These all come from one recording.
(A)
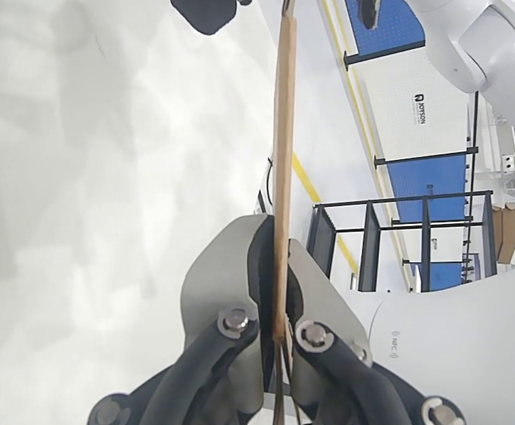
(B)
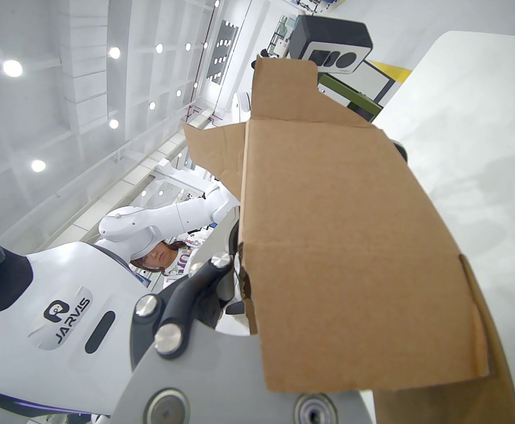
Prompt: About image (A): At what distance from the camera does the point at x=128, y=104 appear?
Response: Around 0.33 m

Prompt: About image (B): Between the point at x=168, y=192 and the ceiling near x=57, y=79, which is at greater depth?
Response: The point at x=168, y=192

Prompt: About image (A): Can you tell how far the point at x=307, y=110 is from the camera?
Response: Around 2.38 m

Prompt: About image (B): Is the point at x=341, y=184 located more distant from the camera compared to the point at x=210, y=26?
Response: No

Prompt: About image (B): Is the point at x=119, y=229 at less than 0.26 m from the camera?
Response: No

